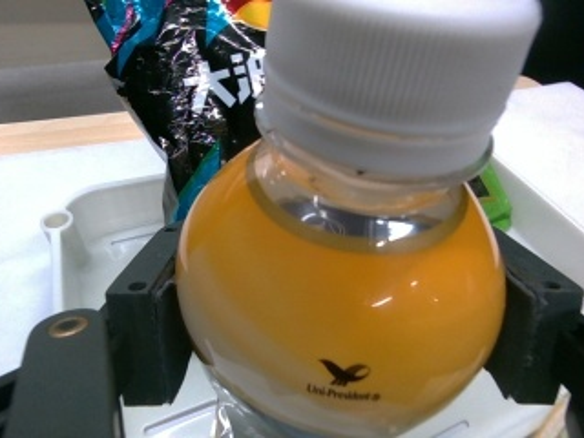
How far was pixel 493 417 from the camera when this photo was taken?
212 millimetres

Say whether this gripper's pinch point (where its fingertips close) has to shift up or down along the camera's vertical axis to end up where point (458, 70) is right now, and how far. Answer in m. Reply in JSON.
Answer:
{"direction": "up", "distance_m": 0.025}

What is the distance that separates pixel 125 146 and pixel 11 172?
0.08 m

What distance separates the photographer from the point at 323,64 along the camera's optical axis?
5.0 centimetres

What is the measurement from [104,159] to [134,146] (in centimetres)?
2.7

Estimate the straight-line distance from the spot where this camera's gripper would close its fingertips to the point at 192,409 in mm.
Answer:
131

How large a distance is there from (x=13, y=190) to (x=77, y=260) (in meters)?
0.10

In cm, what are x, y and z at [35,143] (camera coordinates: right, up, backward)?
(-22.5, 6.7, -34.2)

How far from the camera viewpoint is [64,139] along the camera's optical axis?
0.35 m

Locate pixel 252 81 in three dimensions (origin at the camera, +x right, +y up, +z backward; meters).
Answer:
(-0.018, 0.065, -0.185)

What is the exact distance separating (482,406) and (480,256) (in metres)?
0.19

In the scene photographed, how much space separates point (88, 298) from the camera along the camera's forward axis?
0.23 meters

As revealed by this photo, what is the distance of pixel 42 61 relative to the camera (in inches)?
46.91

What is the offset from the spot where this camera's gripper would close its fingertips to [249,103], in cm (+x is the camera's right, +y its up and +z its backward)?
(-2.8, 6.2, -7.2)

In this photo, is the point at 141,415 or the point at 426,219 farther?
the point at 141,415

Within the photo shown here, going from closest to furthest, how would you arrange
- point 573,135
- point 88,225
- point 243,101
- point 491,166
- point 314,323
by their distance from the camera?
1. point 314,323
2. point 243,101
3. point 88,225
4. point 491,166
5. point 573,135

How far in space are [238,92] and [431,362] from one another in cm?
15.3

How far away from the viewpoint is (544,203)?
11.32 inches

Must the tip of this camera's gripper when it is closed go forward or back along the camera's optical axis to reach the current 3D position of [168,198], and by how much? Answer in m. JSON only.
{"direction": "forward", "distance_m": 0.081}

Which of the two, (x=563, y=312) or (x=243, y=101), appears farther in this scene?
(x=243, y=101)

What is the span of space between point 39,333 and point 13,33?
1.41m

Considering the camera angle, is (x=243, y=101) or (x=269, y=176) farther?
(x=243, y=101)

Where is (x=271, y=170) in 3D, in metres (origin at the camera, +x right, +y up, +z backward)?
(-0.004, 0.008, -0.066)

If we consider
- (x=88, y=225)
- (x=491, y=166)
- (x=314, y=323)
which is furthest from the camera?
(x=491, y=166)

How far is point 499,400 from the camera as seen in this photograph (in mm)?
219

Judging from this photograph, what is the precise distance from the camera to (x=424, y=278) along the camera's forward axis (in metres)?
0.06

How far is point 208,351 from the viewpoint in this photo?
72 mm
